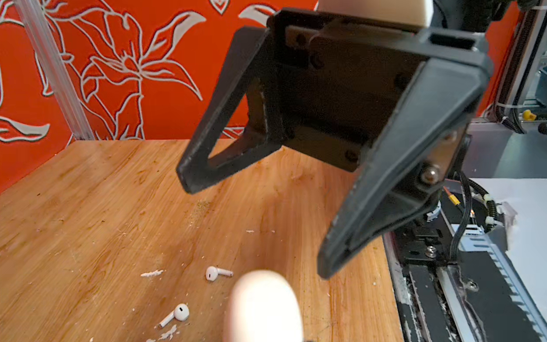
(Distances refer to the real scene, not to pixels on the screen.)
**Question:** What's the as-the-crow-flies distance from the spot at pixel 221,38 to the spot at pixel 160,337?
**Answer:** Roughly 56.7 cm

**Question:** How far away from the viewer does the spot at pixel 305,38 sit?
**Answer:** Roughly 15.7 cm

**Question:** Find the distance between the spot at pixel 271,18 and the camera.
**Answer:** Roughly 16.1 cm

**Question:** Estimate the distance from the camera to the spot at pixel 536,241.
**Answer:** Roughly 36.9 cm

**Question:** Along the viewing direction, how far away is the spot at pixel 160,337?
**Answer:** Roughly 29.7 cm

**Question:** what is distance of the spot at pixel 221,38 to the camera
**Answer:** Roughly 66.2 cm

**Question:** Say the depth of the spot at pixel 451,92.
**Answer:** Roughly 10.5 cm

